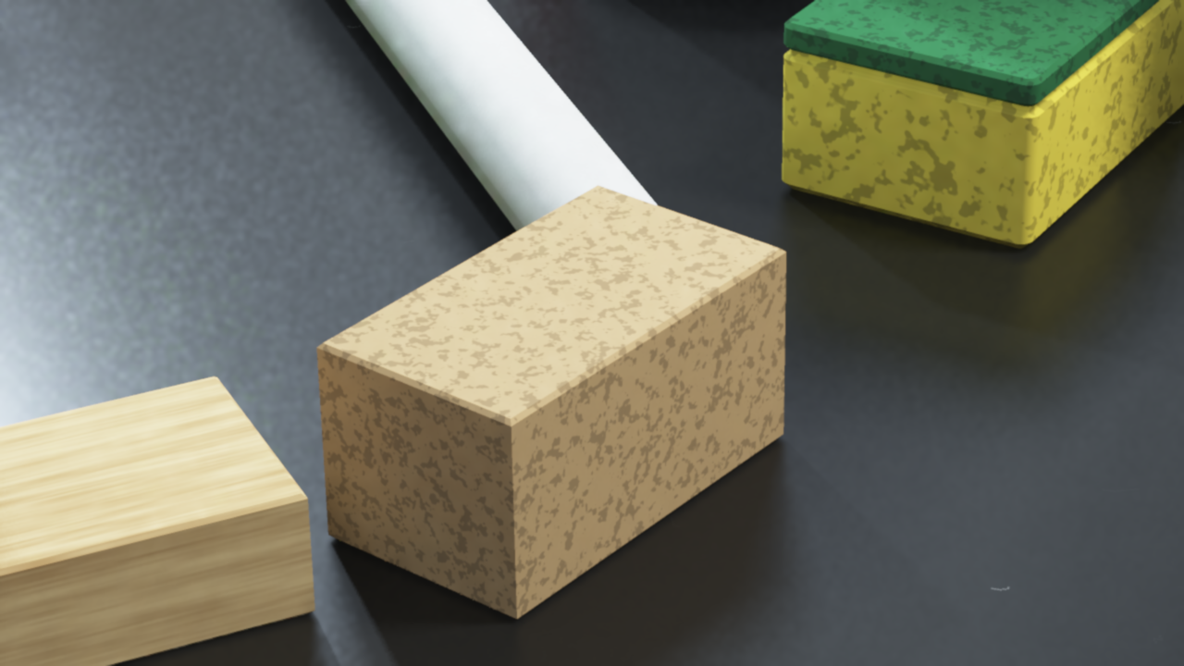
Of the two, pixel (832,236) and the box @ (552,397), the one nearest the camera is the box @ (552,397).
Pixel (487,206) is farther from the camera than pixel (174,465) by 134 mm.
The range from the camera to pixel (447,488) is 569 mm.
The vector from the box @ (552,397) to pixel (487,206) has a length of 150 mm.
